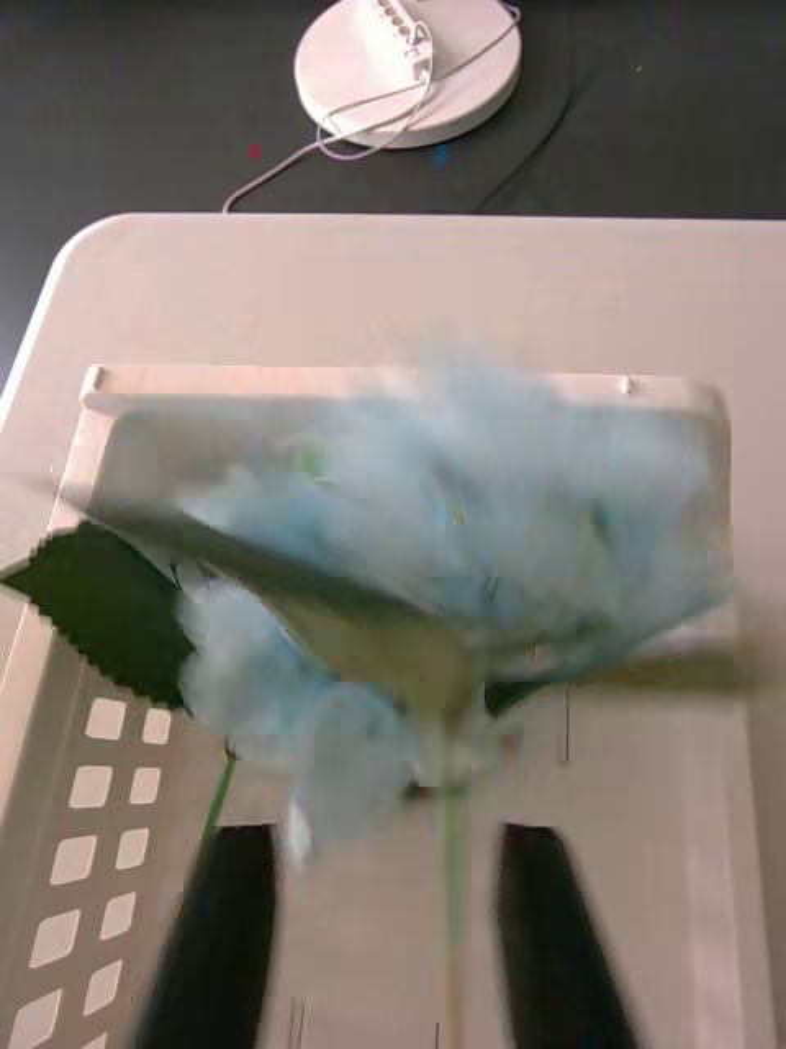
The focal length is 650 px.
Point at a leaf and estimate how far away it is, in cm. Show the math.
Position in the image: (113, 607)
Opposite edges: (42, 543), (180, 666)
Span in pixels = √((180 − 42)² + (666 − 543)²) = 185 px
Actual span ≈ 6.1 cm
Distance from the camera = focal length × actual span ÷ span in pixels = 650 × 6.1 ÷ 185 = 21.4 cm
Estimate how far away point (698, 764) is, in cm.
27.3
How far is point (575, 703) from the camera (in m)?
0.299
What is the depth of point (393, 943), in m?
0.271
